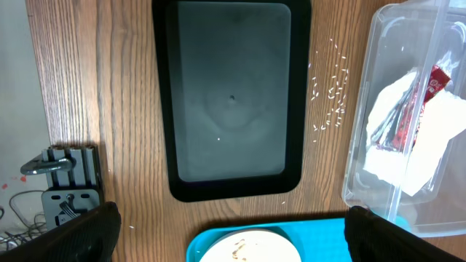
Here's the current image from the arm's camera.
Sideways move to line up with the black tray at pixel (231, 44), please. Measure in millimeters.
Answer:
left: 3mm
how far away is the black tray at pixel (231, 44) from the camera in this shot
(a) 621mm
(b) 161mm
(c) 316mm
(d) 1221mm
Answer:
(c)
vertical offset of the black tray at pixel (231, 44) from the tool axis in the gripper frame?
(a) up: 38mm
(b) down: 38mm
Answer:
(a)
